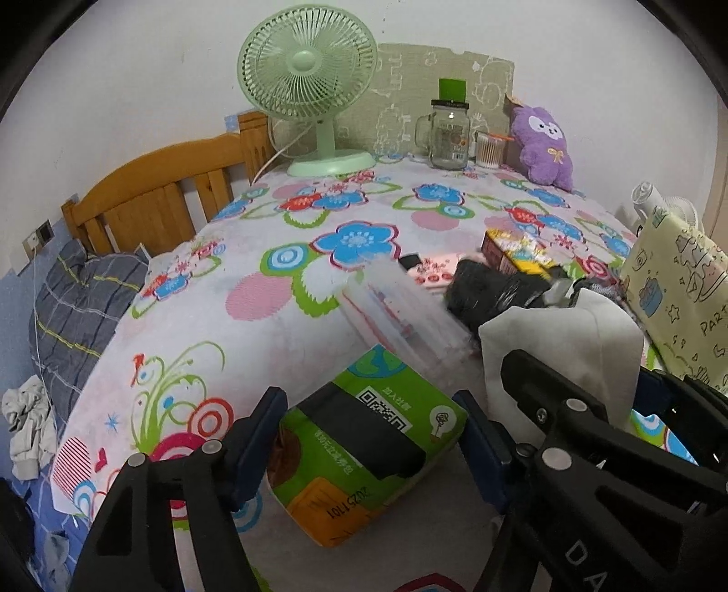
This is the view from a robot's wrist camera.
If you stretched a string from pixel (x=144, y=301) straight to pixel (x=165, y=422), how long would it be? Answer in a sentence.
The distance from pixel (x=144, y=301) to pixel (x=165, y=422) is 5.9 in.
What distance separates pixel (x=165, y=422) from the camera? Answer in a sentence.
Relative to the camera, pixel (x=165, y=422) sits at a depth of 5.0 in.
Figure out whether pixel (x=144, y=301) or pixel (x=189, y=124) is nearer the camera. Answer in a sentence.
Depth-wise, of pixel (x=189, y=124) and pixel (x=144, y=301), the nearer is pixel (x=144, y=301).
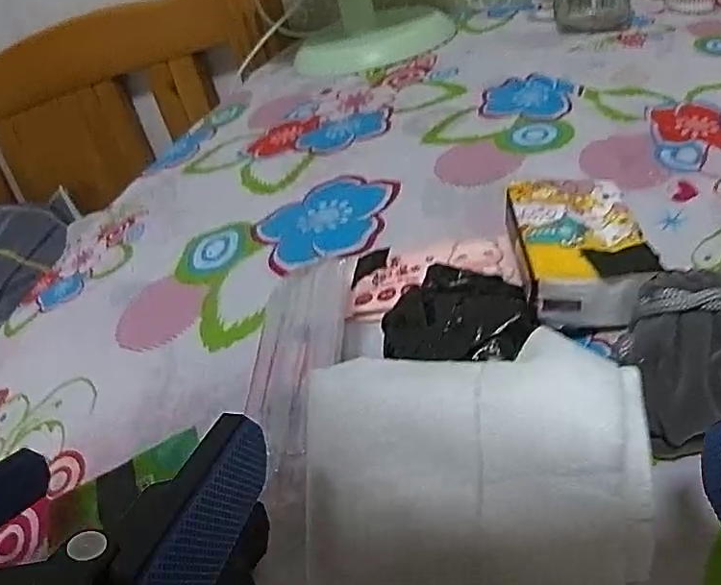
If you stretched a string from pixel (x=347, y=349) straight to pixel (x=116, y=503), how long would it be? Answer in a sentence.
The distance from pixel (x=347, y=349) to pixel (x=116, y=503) is 4.4 in.
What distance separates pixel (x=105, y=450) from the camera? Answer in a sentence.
Relative to the camera, pixel (x=105, y=450) sits at a depth of 9.4 in.
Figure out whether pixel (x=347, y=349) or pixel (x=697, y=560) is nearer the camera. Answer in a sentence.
Depth-wise, of pixel (x=697, y=560) and pixel (x=347, y=349), the nearer is pixel (x=697, y=560).
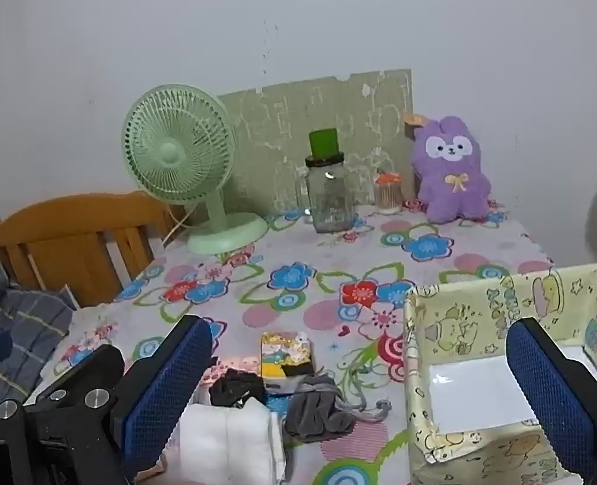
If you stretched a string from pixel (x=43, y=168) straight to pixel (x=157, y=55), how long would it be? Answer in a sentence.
The distance from pixel (x=43, y=168) to pixel (x=157, y=55) is 20.7 in.
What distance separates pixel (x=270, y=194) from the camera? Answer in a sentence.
Relative to the camera, pixel (x=270, y=194) sits at a depth of 32.7 in.
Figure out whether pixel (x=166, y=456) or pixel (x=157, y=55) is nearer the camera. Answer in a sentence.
Depth-wise, of pixel (x=157, y=55) and pixel (x=166, y=456), the nearer is pixel (x=166, y=456).
